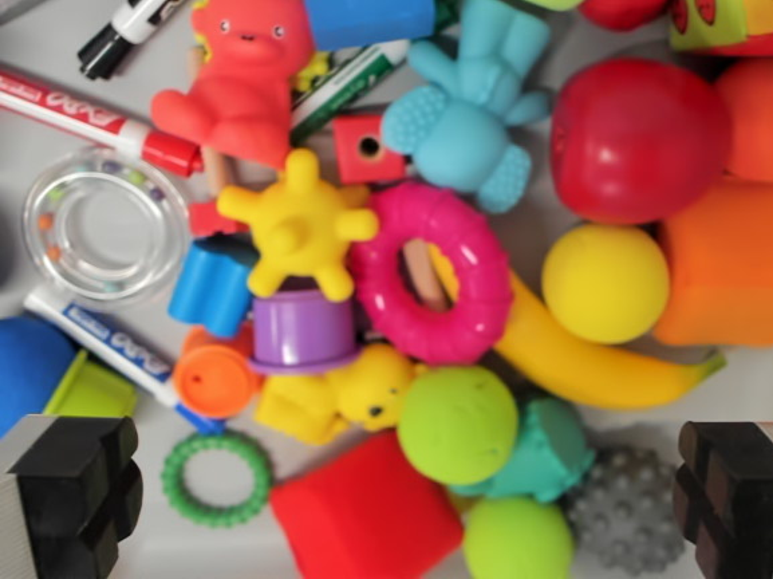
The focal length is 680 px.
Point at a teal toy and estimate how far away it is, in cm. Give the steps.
Position in the image: (450, 123)
Opposite edges: (441, 185), (511, 7)
Size in pixels = √((511 - 441)² + (185 - 7)²) = 191 px
Actual size ≈ 8.5 cm
Distance = focal length × actual size / size in pixels = 680 × 8.5 / 191 = 30.3 cm
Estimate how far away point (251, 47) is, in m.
0.296
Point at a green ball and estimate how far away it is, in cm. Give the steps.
Position in the image: (460, 414)
Opposite edges: (398, 425), (517, 425)
Size in pixels = 517 - 398 = 119 px
Actual size ≈ 5.9 cm
Distance = focal length × actual size / size in pixels = 680 × 5.9 / 119 = 33.7 cm
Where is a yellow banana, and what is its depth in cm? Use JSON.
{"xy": [591, 374], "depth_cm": 35.2}
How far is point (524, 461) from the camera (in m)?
0.350
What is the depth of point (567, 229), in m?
0.362
